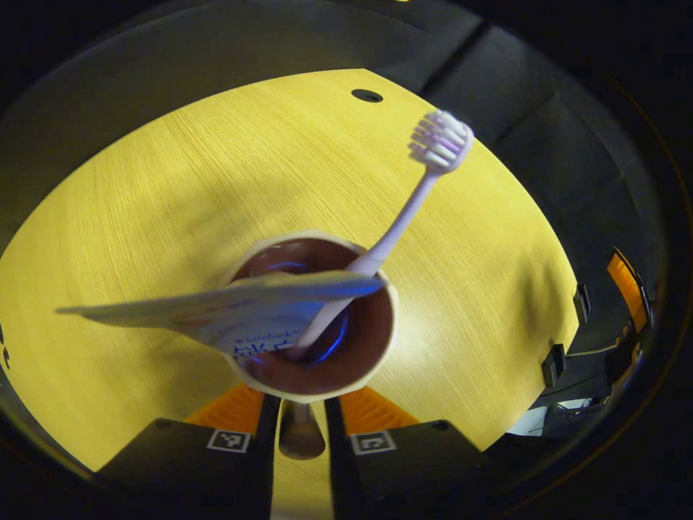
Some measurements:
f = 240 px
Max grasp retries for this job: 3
Is the separation between pixel (x=238, y=223) and the camera under 8.1 cm? Return JSON. -> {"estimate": false}
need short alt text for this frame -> Gripper at a cup holding a toothbrush and tube
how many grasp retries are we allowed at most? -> At most 3 grasp retries are allowed.
I want to know how far the pale wooden desktop at (x=143, y=218) is from the camera. [centimeters] Return JSON. -> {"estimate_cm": 16.9}
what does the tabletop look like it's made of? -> Wood or wood-look laminate
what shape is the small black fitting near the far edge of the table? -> Round, like a disc
